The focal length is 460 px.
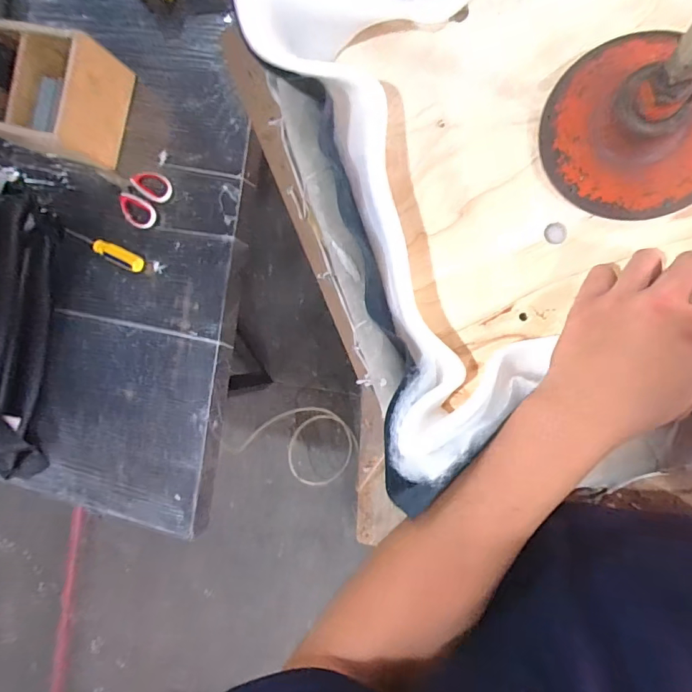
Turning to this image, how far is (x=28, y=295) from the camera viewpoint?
0.944 meters

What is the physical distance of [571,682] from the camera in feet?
0.773

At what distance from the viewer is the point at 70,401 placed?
101.3cm

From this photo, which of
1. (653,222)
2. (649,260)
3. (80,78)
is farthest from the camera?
(80,78)

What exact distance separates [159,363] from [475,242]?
726 millimetres

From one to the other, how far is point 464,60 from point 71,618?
102.00 inches

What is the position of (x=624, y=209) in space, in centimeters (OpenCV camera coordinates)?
(23.0, -11.3, 38.1)

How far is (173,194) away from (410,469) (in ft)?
2.626

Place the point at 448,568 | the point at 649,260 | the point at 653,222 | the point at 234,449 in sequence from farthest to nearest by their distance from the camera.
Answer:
the point at 234,449, the point at 653,222, the point at 649,260, the point at 448,568

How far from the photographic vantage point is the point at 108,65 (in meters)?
0.895

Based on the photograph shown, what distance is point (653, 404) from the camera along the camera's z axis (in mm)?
311

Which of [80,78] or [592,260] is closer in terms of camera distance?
[592,260]

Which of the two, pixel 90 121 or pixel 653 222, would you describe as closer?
pixel 653 222

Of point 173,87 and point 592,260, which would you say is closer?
point 592,260

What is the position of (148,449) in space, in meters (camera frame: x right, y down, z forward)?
(-0.410, 0.215, 0.960)

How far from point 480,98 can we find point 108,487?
958 mm

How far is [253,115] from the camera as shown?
54.9cm

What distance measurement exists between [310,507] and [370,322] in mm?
1444

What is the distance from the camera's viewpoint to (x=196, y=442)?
0.916m

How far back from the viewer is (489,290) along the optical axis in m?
0.423

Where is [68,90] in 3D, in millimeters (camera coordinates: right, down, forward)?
(-528, -488, 880)

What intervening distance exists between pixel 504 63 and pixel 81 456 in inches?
40.64

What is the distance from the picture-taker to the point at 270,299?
179.2 centimetres
